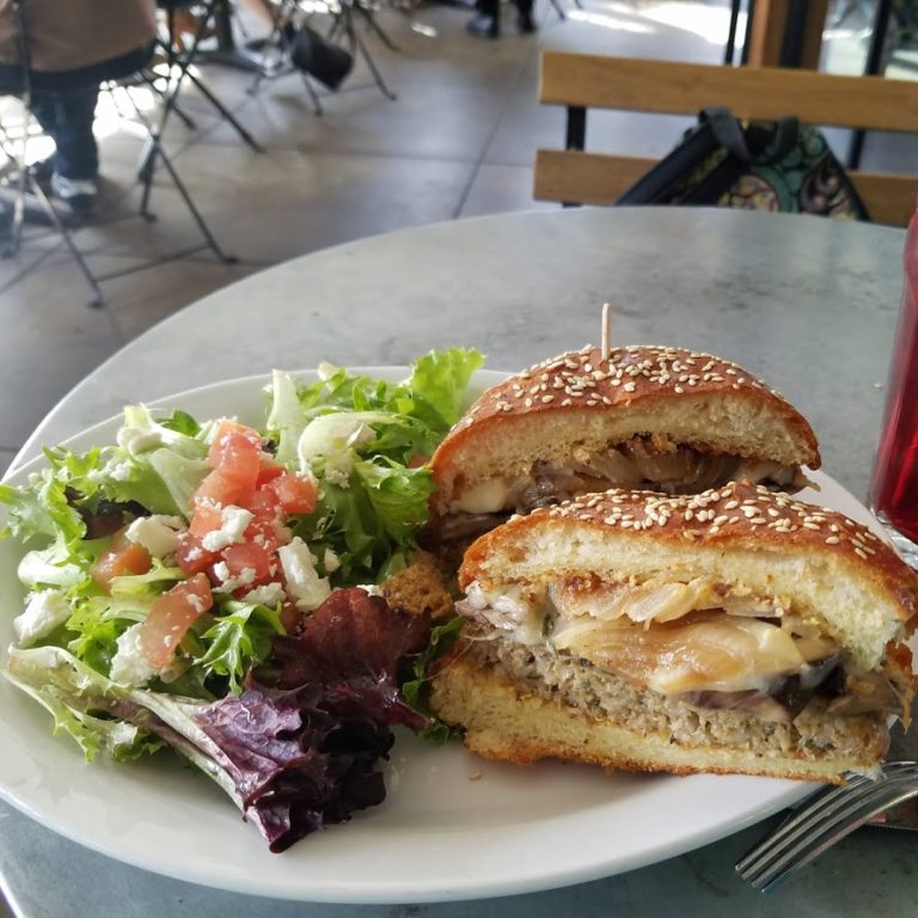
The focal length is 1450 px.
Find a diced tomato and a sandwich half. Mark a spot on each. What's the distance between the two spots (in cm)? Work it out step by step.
Diced tomato: pixel (173, 618), depth: about 36.1 cm
Sandwich half: pixel (684, 636), depth: about 34.8 cm
Offset in the image plane: about 12.6 cm
Depth offset = 36.1 - 34.8 = 1.3 cm
Straight-line distance = sqrt(offset in the image plane^2 + depth offset^2) = sqrt(12.6^2 + 1.3^2) = 12.7 cm
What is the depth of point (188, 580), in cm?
37.2
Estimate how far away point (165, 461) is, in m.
0.392
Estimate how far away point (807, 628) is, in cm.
34.3
